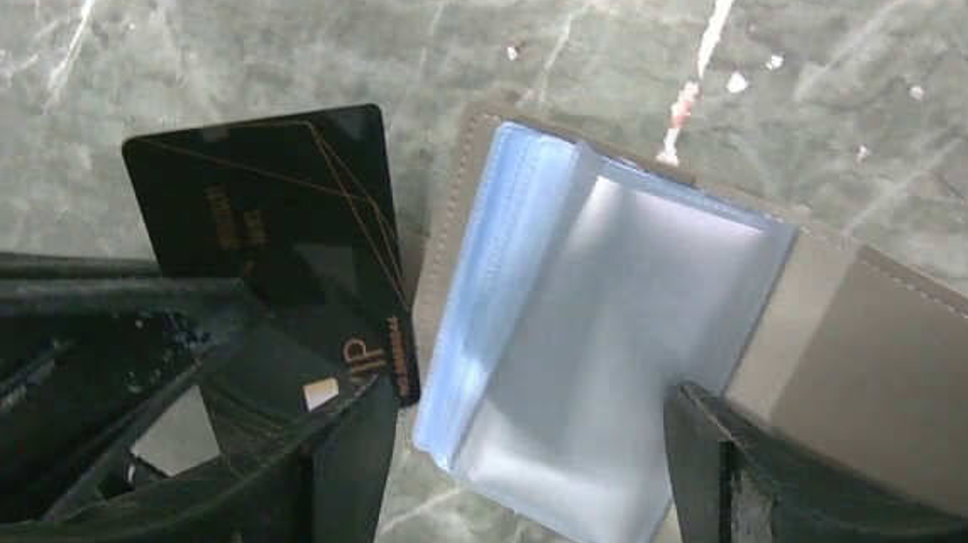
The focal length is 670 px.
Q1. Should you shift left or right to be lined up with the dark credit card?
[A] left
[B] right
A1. A

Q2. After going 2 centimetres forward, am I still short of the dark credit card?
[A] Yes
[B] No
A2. A

